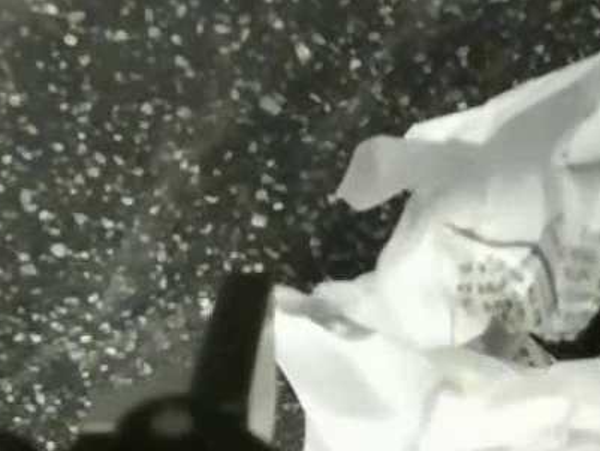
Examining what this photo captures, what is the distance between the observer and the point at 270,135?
20.5 centimetres

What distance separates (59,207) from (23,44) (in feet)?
0.11

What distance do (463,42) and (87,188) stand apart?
7.6 cm

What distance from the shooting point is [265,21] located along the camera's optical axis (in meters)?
0.19

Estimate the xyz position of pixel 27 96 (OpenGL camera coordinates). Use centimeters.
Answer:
(-4.9, 2.3, -19.9)

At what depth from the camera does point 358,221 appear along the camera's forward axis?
214 millimetres

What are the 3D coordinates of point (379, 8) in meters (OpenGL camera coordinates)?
(0.014, 0.038, -0.191)

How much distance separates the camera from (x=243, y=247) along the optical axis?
0.714 ft

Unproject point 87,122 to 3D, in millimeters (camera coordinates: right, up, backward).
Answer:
(-39, 19, -203)

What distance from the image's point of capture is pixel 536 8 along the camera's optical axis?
191 mm

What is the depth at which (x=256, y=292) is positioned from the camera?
5.77 inches

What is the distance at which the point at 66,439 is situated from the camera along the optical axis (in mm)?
244

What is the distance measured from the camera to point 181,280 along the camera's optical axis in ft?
0.73

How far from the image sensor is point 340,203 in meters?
0.21
